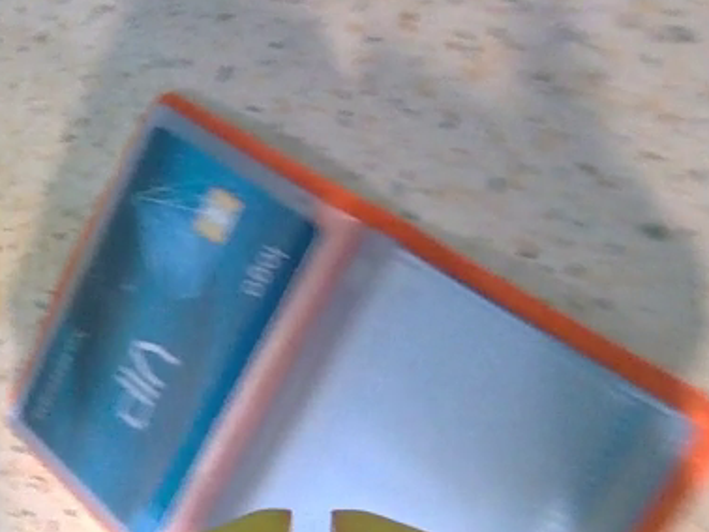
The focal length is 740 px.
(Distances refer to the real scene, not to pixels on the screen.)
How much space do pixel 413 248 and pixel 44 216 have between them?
11.2 centimetres

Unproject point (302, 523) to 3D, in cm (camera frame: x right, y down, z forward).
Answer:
(-1.1, 5.4, 15.1)

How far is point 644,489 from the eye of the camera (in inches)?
5.06

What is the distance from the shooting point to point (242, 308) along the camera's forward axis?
0.159 m

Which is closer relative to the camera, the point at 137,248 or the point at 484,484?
the point at 484,484

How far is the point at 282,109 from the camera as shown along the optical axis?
0.173 m

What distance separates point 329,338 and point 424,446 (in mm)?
29

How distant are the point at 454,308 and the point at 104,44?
123mm

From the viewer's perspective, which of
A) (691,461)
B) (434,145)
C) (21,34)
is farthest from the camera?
(21,34)

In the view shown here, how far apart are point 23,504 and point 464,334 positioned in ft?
0.448

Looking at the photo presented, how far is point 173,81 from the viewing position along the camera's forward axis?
186mm

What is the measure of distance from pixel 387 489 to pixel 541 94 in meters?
0.084

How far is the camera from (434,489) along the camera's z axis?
141 mm

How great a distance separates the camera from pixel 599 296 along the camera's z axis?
5.64 inches

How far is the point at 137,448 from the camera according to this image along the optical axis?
16.8cm

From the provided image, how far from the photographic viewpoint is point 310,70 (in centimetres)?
17.1

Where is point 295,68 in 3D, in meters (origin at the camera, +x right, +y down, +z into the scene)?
(-0.014, -0.046, 0.172)

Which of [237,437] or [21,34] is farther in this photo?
[21,34]

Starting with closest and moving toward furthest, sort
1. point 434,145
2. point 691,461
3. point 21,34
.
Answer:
point 691,461
point 434,145
point 21,34

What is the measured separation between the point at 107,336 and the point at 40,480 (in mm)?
54

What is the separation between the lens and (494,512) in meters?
0.137

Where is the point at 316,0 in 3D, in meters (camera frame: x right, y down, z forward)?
(-0.009, -0.062, 0.171)
